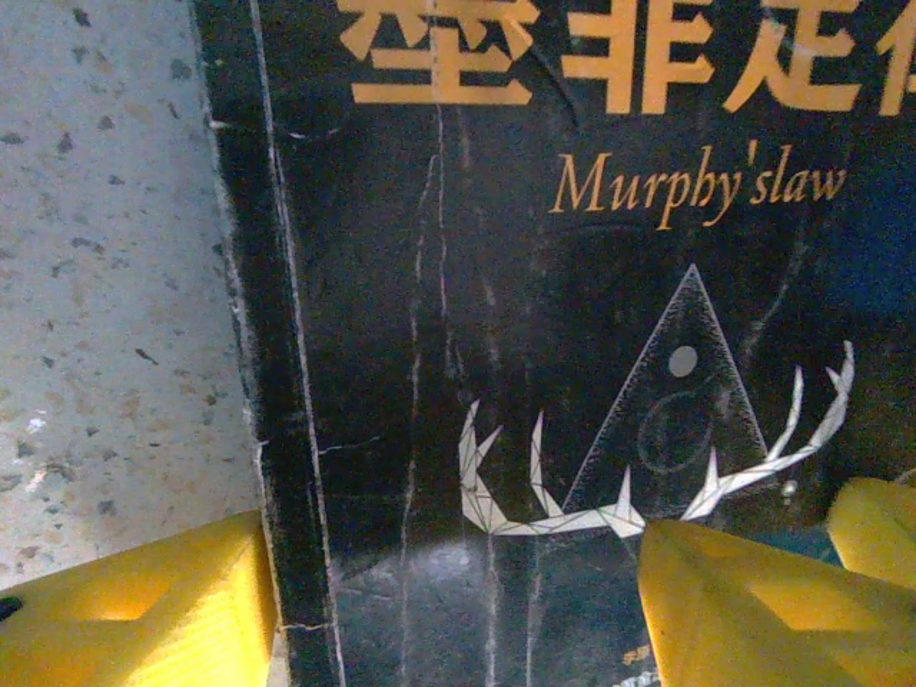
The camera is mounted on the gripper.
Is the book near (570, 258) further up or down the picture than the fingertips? up
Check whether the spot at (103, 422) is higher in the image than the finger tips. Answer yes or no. yes
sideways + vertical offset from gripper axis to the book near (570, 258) right by 0.6 inches, then up by 1.8 inches
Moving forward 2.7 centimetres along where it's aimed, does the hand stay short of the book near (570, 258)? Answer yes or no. no
